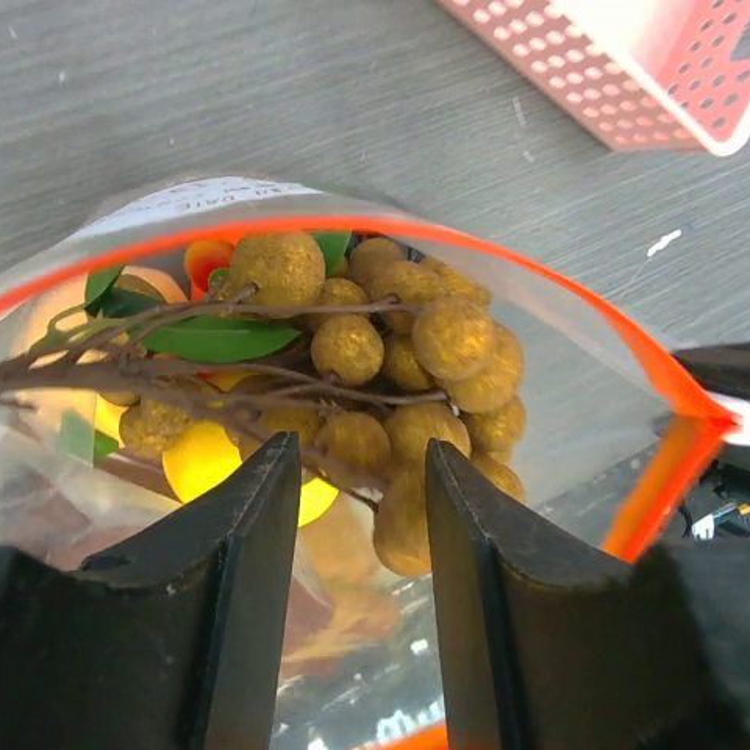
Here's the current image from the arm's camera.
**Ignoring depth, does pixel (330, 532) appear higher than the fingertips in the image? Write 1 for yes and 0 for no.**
0

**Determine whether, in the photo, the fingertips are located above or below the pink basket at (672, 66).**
below

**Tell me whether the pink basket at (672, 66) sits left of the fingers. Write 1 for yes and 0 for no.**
0

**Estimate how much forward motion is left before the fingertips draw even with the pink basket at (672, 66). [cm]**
31.9cm

